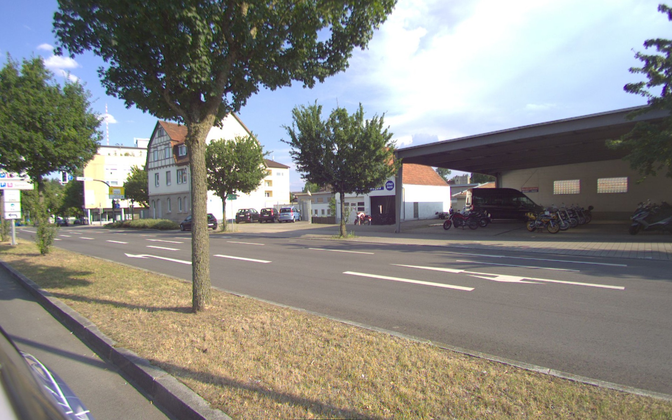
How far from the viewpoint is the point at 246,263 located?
10.7m

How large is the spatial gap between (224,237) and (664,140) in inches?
877

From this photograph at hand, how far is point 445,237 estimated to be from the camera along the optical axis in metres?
17.6

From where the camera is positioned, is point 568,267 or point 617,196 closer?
point 568,267

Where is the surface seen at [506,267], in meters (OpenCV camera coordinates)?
(4.50, 1.46, 8.93)

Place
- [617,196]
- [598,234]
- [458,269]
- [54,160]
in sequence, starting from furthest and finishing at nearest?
[617,196], [598,234], [54,160], [458,269]

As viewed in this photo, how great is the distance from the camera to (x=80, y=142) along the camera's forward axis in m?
11.5

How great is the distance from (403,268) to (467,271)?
155cm

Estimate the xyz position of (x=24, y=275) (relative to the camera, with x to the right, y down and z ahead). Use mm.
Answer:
(-7006, 1495, 7981)

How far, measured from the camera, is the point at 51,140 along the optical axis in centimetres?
1117

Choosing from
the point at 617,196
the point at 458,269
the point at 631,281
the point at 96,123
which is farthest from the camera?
the point at 617,196

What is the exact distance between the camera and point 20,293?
6841 mm

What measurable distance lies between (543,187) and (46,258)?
120 ft

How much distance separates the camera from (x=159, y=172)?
4100 centimetres

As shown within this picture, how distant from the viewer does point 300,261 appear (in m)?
10.6

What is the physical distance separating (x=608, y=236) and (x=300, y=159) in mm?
15258

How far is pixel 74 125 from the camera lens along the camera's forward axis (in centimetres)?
1158

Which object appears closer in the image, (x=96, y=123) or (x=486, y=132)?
(x=96, y=123)

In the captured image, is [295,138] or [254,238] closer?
[295,138]

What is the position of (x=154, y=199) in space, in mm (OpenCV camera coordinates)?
(-21080, -1068, 41793)

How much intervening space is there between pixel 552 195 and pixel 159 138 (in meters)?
42.0

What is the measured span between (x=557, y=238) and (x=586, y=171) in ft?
66.6

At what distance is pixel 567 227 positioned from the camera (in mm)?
18975
